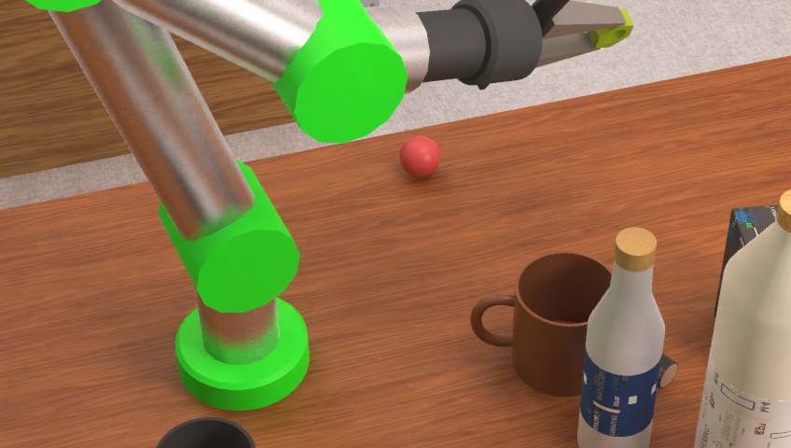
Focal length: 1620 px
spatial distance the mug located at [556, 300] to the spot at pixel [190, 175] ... 0.4 meters.
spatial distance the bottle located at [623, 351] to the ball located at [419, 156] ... 0.4 meters.
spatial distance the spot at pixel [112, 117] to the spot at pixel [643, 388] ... 0.5 meters.
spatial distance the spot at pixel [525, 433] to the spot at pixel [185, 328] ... 0.3 meters.
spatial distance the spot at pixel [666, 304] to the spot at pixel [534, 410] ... 0.2 meters.
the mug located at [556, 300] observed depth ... 1.4 meters.
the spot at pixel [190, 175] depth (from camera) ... 1.2 meters.
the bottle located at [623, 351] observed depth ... 1.2 meters.
